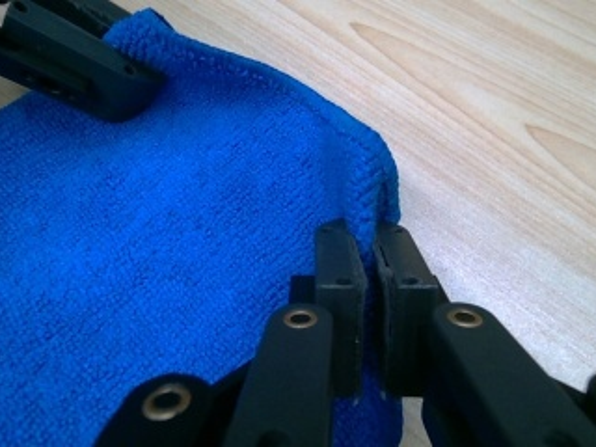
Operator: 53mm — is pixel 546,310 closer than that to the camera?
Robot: no
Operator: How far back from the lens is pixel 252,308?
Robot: 93mm
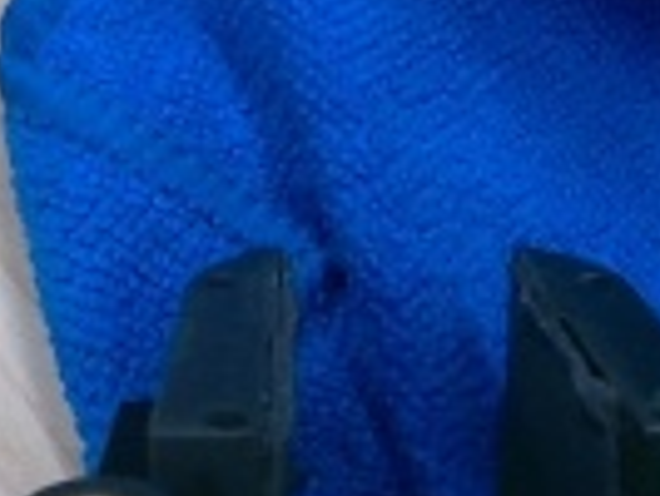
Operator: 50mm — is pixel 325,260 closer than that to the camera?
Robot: no
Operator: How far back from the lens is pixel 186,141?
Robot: 109mm
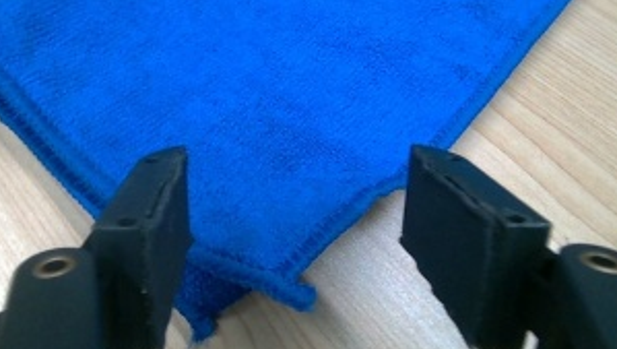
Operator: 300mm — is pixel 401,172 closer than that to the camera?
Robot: yes
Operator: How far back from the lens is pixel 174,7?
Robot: 166mm
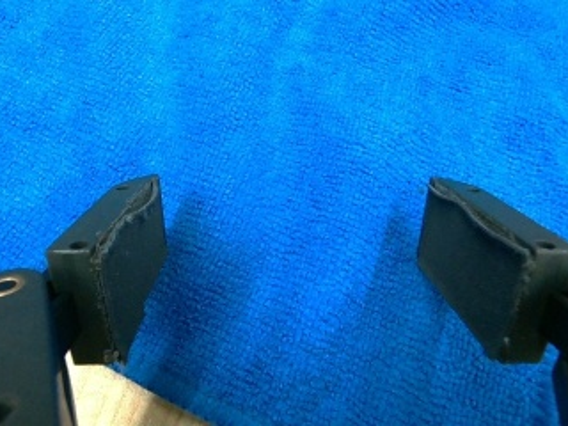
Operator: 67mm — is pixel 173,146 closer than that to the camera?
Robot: no
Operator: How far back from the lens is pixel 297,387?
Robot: 102mm
